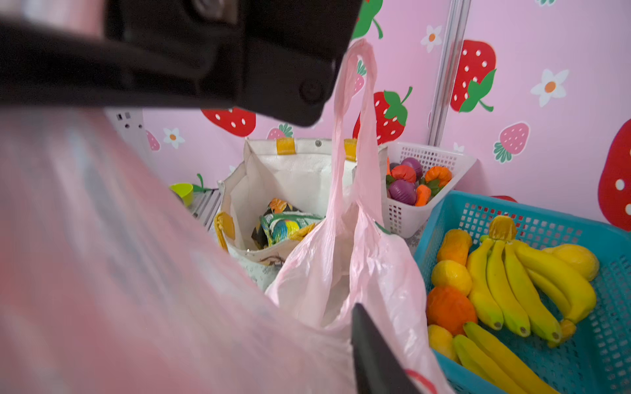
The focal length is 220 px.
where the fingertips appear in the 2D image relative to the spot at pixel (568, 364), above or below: above
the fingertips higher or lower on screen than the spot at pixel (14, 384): higher
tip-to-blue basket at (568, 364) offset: right 0.342 m / down 0.236 m / forward 0.100 m
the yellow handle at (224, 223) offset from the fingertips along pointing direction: 0.214 m
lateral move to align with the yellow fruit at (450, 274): right 0.220 m
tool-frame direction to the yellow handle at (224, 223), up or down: down
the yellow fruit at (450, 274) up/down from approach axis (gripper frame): down 0.177 m
